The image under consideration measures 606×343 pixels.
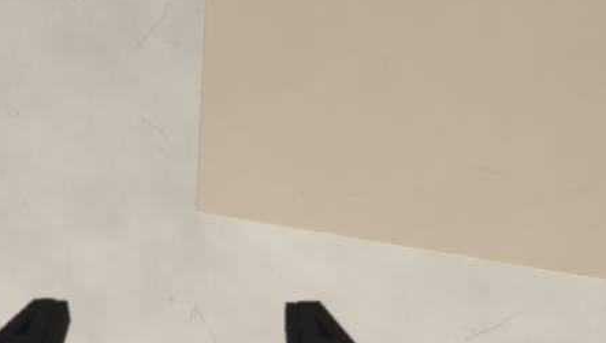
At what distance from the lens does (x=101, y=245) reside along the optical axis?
348 mm

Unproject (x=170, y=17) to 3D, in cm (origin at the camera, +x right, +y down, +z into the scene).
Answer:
(-5.8, -6.8, 31.0)

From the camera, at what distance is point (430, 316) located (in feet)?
1.054

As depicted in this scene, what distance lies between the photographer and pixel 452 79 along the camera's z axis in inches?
10.25

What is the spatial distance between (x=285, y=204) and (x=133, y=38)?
0.105 meters

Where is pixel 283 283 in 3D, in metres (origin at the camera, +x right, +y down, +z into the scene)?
(-0.009, 0.051, 0.332)

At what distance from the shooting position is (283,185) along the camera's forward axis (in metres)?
0.284

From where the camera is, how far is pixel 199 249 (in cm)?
33.7

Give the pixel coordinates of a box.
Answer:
[458, 94]

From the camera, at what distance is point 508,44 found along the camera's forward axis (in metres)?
0.253

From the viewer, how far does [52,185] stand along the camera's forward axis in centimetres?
34.6

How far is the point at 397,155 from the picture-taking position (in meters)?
0.271
